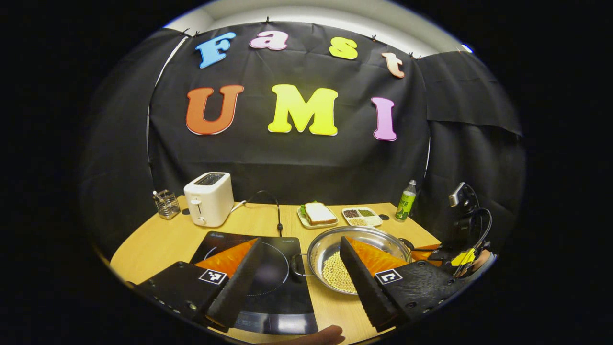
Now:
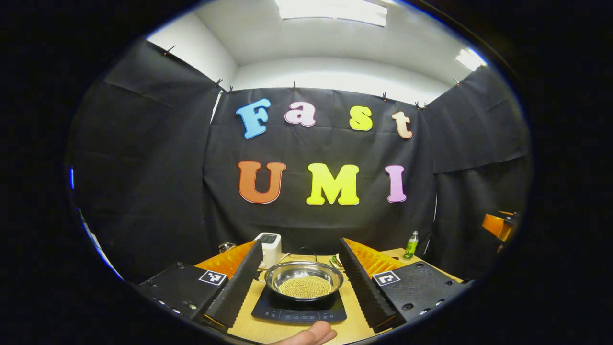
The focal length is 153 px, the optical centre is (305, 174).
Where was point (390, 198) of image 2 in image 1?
[376, 134]
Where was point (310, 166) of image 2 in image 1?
[275, 88]
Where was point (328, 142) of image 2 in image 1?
[301, 65]
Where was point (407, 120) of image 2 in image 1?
[399, 61]
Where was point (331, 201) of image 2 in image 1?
[300, 129]
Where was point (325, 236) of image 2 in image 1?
[292, 176]
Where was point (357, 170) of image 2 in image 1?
[336, 96]
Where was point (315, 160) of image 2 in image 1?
[282, 82]
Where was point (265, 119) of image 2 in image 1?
[226, 47]
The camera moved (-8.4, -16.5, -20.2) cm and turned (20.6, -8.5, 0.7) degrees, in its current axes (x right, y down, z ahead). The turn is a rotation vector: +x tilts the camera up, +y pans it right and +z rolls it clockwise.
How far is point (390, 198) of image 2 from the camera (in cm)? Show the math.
In image 1: (376, 134)
Lens distortion: too large to triangulate
Depth ≈ 92.1 cm
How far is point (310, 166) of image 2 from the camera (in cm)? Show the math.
In image 1: (275, 88)
Lens distortion: too large to triangulate
Depth ≈ 98.3 cm
